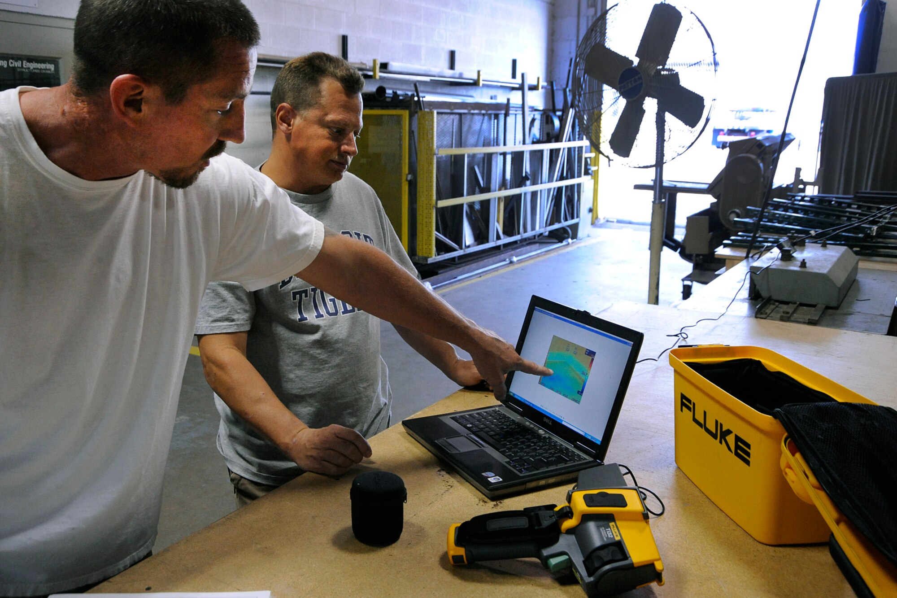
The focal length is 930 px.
In this picture, how far from the camera is the laptop computer?
1.41 metres.
How far is the paper on table from where the picture was taken?
1.07 metres.
what depth is the laptop keyboard at
1.36 metres.
i need the depth for the spot at [82, 390]
1.12 metres.
Which is the more distant of the spot at [158, 121] and the spot at [664, 452]?
The spot at [664, 452].
